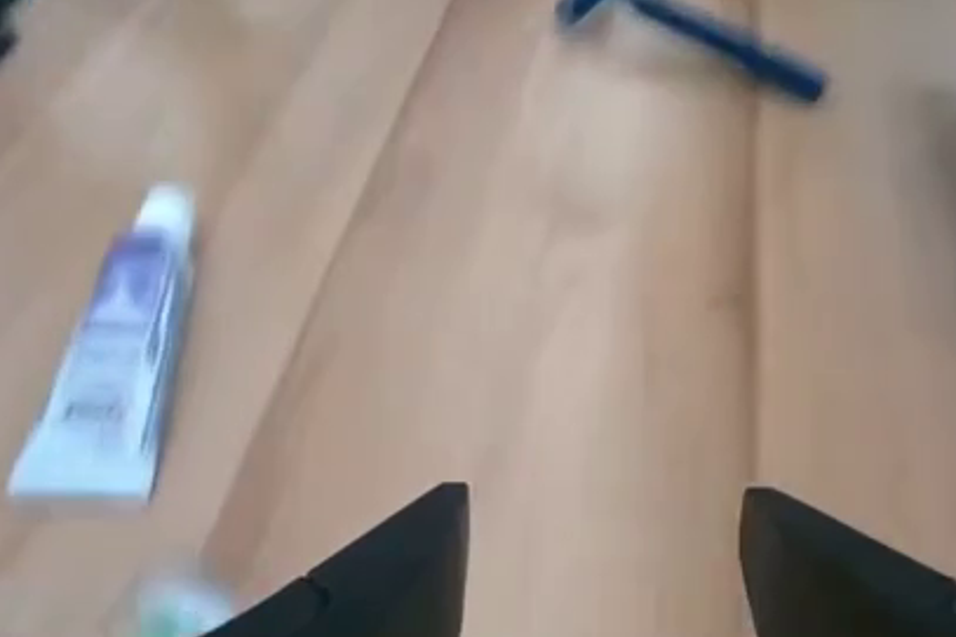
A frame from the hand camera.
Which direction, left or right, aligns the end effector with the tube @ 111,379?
Left, I think.
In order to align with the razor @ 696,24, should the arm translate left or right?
Easy: right.
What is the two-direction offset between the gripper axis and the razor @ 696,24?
Shift 4.9 centimetres right and 8.2 centimetres up.
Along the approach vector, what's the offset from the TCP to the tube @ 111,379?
About 10.2 centimetres.
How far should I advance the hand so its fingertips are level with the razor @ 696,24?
Around 24.2 centimetres forward.
